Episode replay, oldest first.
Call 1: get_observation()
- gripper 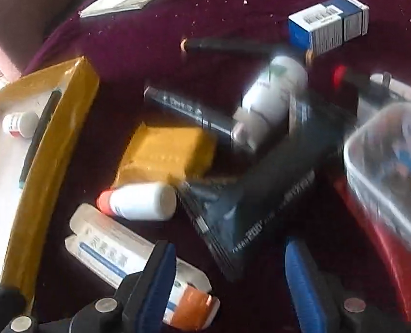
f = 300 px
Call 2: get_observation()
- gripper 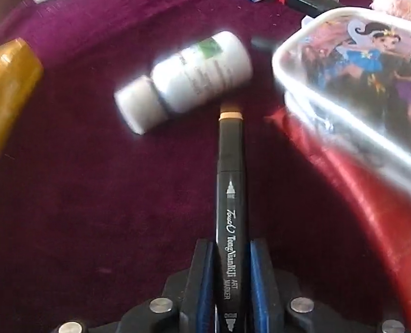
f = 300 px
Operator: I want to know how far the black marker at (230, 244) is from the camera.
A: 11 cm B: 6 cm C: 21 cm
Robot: A: 11 cm
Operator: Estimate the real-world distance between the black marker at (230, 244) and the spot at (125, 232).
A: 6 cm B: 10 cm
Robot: A: 6 cm
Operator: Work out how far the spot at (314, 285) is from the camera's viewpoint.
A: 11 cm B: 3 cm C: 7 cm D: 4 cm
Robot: A: 11 cm
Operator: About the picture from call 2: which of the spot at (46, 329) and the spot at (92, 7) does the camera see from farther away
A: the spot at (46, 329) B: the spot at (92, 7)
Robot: B: the spot at (92, 7)
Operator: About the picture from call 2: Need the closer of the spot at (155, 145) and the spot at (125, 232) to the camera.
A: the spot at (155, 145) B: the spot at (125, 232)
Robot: B: the spot at (125, 232)
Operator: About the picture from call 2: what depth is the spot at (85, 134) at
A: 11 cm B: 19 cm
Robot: B: 19 cm
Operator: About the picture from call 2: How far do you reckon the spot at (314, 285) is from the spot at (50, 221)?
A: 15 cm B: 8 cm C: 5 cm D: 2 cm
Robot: A: 15 cm
